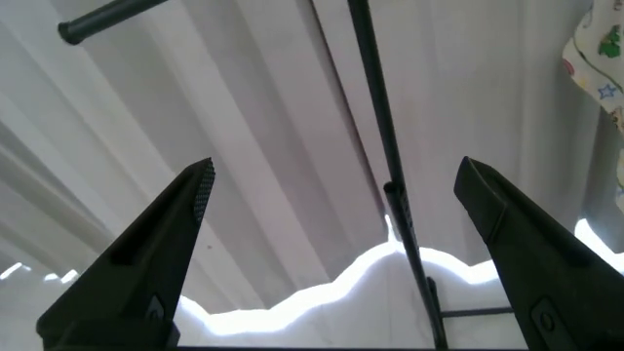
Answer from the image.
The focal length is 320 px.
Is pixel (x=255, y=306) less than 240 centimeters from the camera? yes
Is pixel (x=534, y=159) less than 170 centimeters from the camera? yes
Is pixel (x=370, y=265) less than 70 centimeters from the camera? no
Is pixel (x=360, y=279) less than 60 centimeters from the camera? no
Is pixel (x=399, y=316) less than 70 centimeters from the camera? no
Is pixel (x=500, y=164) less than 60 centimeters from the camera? no
